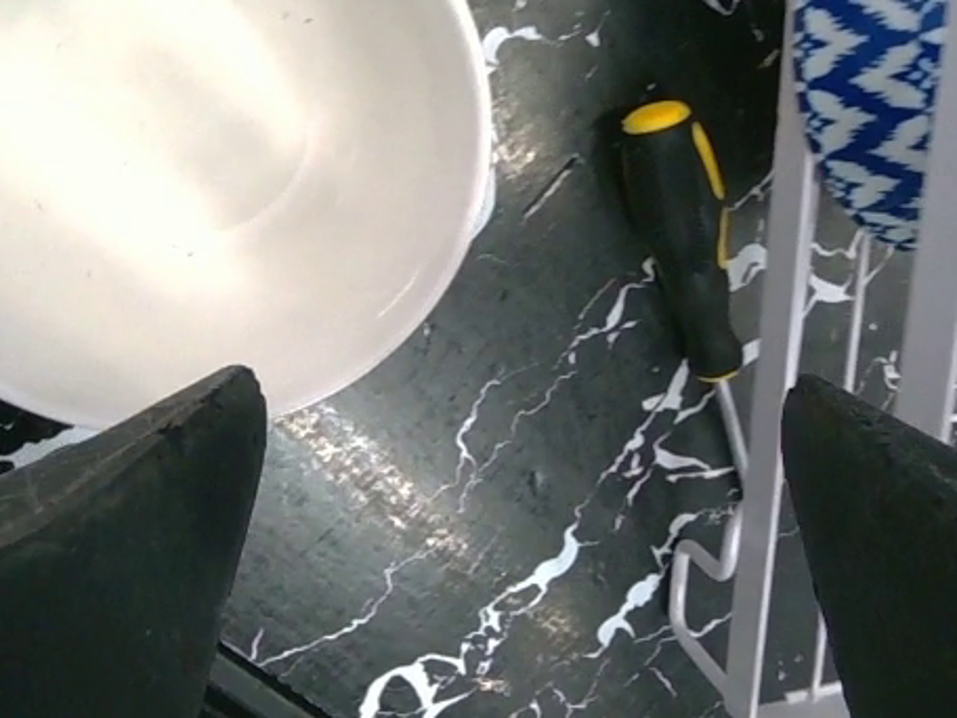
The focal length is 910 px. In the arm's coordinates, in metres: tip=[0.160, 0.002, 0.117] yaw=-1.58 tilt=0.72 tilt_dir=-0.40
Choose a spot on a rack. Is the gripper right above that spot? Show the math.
Rack: at (800, 716)
Where the gripper would land: (399, 270)
Offset right in the picture: about 0.102 m
Offset up in the picture: about -0.127 m
Picture right, in the arm's axes = (cos(yaw), sin(yaw)) = (cos(-1.58), sin(-1.58)) = (-0.009, -1.000)
Picture up, in the arm's axes = (-sin(yaw), cos(yaw)) = (1.000, -0.009)
Move = offset right * picture right + offset up * picture up = 0.102 * (-0.009, -1.000) + (-0.127) * (1.000, -0.009) = (-0.128, -0.101) m
New position = tip + move = (0.160, 0.002) + (-0.128, -0.101) = (0.032, -0.099) m
Length of the move = sqrt((-0.128)^2 + (-0.101)^2) = 0.163 m
Lined up (within 0.02 m)? 0.163 >= 0.02, so no
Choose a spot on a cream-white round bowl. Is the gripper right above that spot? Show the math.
Cream-white round bowl: at (145, 78)
Where the gripper would land: (399, 270)
Offset right in the picture: about -0.059 m
Offset up in the picture: about 0.051 m
Picture right, in the arm's axes = (cos(yaw), sin(yaw)) = (cos(-1.58), sin(-1.58)) = (-0.009, -1.000)
Picture up, in the arm's axes = (-sin(yaw), cos(yaw)) = (1.000, -0.009)
Move = offset right * picture right + offset up * picture up = -0.059 * (-0.009, -1.000) + 0.051 * (1.000, -0.009) = (0.052, 0.059) m
New position = tip + move = (0.160, 0.002) + (0.052, 0.059) = (0.212, 0.061) m
Length of the move = sqrt(0.052^2 + 0.059^2) = 0.079 m
Lined up (within 0.02 m)? 0.079 >= 0.02, so no
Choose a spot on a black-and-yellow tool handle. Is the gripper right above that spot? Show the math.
Black-and-yellow tool handle: at (670, 160)
Where the gripper would land: (399, 270)
Offset right in the picture: about 0.069 m
Offset up in the picture: about 0.031 m
Picture right, in the arm's axes = (cos(yaw), sin(yaw)) = (cos(-1.58), sin(-1.58)) = (-0.009, -1.000)
Picture up, in the arm's axes = (-sin(yaw), cos(yaw)) = (1.000, -0.009)
Move = offset right * picture right + offset up * picture up = 0.069 * (-0.009, -1.000) + 0.031 * (1.000, -0.009) = (0.030, -0.069) m
New position = tip + move = (0.160, 0.002) + (0.030, -0.069) = (0.190, -0.067) m
Length of the move = sqrt(0.030^2 + (-0.069)^2) = 0.075 m
Lined up (within 0.02 m)? 0.075 >= 0.02, so no
